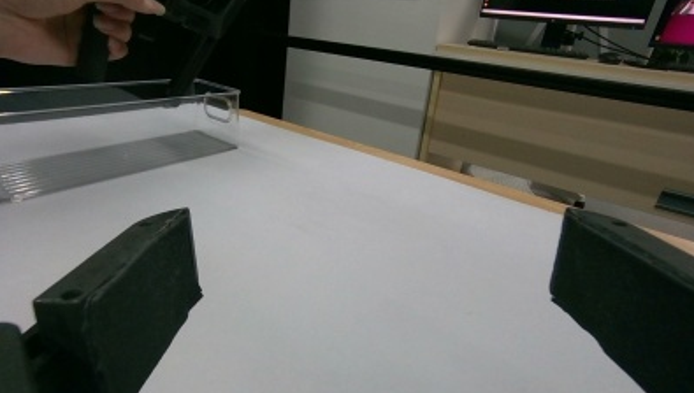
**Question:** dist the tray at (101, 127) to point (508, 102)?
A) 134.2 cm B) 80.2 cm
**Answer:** A

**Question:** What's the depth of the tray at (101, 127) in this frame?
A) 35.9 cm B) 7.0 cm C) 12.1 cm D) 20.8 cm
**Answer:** A

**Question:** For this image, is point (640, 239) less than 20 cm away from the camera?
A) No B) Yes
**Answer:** B

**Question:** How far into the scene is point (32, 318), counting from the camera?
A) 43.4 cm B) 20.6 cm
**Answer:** B

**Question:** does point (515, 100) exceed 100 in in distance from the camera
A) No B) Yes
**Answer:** A

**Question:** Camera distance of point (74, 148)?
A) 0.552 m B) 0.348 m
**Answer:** B

